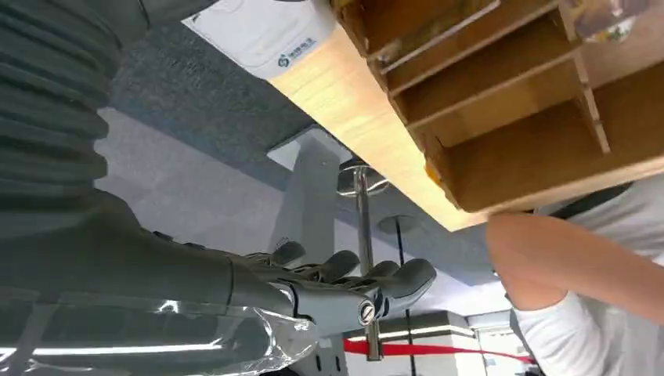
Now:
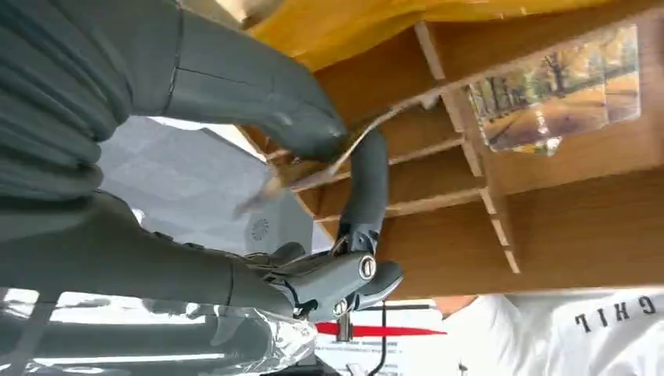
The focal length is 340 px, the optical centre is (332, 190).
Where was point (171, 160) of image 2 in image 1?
[187, 193]
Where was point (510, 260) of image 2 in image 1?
[601, 136]
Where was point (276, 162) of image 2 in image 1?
[376, 65]
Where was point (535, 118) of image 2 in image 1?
[609, 1]
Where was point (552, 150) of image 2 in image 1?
[625, 34]
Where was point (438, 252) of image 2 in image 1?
[519, 158]
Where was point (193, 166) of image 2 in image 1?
[208, 197]
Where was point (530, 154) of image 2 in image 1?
[602, 44]
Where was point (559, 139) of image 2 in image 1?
[632, 21]
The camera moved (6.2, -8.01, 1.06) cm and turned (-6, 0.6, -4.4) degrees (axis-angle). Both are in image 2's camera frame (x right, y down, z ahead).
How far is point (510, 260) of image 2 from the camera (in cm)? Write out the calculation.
Match in image 1: (601, 136)
Lens distortion: small
With the camera's turn undone = (601, 136) rotated by (6, -0.6, 4.4) degrees = (605, 121)
Parallax in y = 121 - 260 = -139 px
Pixels from centre = 121 - 190 = -69 px
Depth = (focal length · move down - pixels from centre · move ahead) / parallax = (340 · (-8.01) - (-69) · 1.06) / (-139) = (-2723.4 - (-73.14)) / (-139) = -2650.26 / (-139) = 19.1 cm
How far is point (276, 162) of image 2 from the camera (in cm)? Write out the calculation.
Match in image 1: (376, 65)
Lens distortion: small
With the camera's turn undone = (376, 65) rotated by (6, -0.6, 4.4) degrees = (386, 27)
Parallax in y = 27 - 162 = -135 px
Pixels from centre = 27 - 190 = -163 px
Depth = (focal length · move down - pixels from centre · move ahead) / parallax = (340 · (-8.01) - (-163) · 1.06) / (-135) = (-2723.4 - (-172.78)) / (-135) = -2550.62 / (-135) = 18.9 cm
